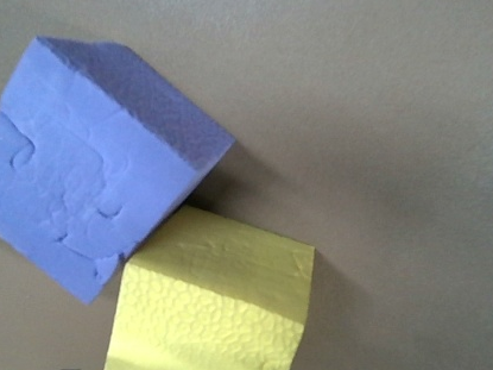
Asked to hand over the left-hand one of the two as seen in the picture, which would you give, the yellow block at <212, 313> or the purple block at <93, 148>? the purple block
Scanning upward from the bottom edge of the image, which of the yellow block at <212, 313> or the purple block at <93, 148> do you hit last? the purple block
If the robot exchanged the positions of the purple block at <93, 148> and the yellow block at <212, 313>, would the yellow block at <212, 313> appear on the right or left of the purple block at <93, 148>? left
